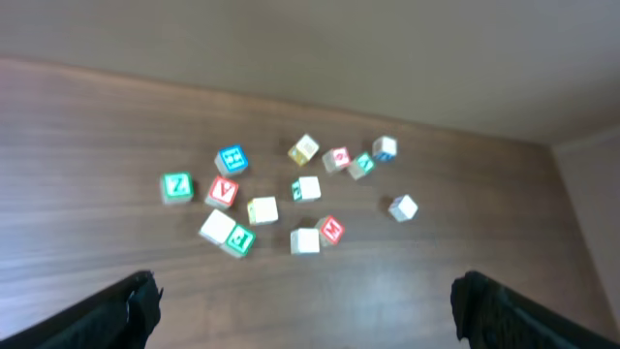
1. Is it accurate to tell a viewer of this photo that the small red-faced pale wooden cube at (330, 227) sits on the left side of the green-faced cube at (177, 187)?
No
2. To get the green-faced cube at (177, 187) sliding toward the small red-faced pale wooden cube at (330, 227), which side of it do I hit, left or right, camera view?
Left
